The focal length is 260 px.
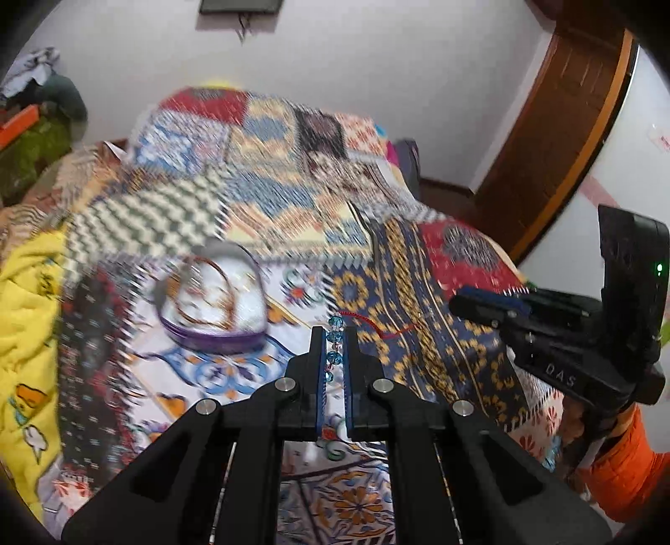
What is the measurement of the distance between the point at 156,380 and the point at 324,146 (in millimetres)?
636

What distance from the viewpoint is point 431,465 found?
1.76 inches

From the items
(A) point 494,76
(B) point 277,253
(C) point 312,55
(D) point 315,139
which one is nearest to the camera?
(B) point 277,253

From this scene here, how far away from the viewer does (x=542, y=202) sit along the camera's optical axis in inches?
51.06

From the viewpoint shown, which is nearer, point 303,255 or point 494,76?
point 303,255

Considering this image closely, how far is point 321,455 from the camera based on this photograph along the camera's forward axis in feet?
0.47

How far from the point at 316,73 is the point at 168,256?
1.38 metres

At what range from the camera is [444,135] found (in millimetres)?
1603

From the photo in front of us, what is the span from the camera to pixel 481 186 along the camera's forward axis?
192.1 cm

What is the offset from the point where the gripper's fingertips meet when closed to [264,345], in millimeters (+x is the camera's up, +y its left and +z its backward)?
(-30, 62, -80)

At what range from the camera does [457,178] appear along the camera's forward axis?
197.5cm

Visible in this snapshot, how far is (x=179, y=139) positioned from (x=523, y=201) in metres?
2.03

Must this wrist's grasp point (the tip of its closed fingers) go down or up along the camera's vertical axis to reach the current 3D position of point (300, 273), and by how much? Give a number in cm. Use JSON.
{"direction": "up", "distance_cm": 3.2}

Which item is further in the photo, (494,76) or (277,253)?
(494,76)

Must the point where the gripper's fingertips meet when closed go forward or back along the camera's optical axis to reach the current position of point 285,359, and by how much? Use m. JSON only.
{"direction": "forward", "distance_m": 0.077}

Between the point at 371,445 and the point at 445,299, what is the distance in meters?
0.20

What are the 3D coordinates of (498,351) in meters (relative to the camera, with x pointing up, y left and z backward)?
(-0.089, -0.178, -0.232)

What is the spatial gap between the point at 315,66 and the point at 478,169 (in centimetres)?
165.0

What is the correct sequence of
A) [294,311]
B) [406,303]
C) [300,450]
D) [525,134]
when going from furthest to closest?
[525,134] > [406,303] > [294,311] > [300,450]

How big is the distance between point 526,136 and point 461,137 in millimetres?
561

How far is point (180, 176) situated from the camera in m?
0.41

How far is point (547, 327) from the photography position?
114 mm

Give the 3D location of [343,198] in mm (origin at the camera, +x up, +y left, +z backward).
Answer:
(105, -11, -371)

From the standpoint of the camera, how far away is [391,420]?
0.207 ft

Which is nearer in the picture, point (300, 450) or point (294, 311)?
point (300, 450)

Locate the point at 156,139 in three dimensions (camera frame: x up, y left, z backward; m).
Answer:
(0.277, 0.380, -0.394)

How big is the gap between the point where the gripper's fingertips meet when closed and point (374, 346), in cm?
12.2
